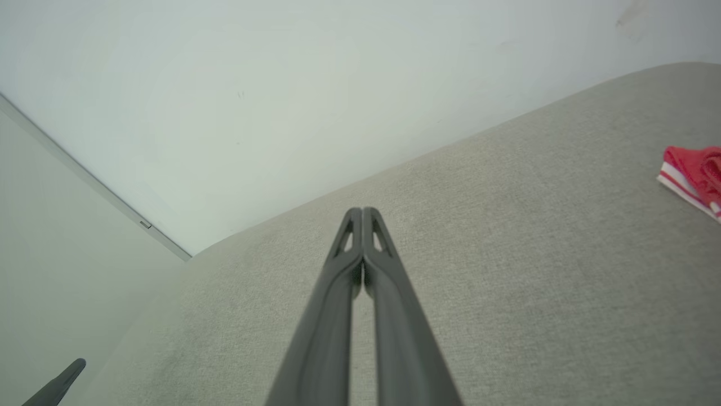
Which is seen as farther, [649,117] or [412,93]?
[412,93]

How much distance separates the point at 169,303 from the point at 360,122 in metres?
0.56

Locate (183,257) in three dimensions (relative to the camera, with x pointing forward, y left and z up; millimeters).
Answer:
(1081, 699, -226)

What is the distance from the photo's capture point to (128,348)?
49.5 centimetres

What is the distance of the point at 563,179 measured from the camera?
274 mm

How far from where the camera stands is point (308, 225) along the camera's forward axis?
1.579ft

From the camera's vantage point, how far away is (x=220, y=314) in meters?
0.40

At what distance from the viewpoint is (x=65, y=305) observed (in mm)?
740

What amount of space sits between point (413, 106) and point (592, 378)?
556 mm

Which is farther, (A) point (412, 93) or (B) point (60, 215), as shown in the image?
(B) point (60, 215)

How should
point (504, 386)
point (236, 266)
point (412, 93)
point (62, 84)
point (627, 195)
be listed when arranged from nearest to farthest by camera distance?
1. point (504, 386)
2. point (627, 195)
3. point (236, 266)
4. point (412, 93)
5. point (62, 84)

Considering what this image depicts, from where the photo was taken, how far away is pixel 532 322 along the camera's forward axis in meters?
0.20

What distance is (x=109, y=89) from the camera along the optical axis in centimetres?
70.9

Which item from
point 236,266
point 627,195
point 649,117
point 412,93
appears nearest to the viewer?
point 627,195

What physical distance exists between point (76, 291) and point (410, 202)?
1019mm

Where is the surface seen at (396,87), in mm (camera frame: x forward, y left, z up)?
(599, -80, 244)

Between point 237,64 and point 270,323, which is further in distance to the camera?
point 237,64

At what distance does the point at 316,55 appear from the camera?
0.58 metres

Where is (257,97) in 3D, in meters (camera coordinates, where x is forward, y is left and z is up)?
(0.658, 0.246, 0.247)

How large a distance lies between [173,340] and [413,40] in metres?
0.68

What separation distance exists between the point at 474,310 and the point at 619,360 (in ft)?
0.30

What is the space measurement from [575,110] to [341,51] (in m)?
0.43

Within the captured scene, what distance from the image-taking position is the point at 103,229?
87.8 centimetres
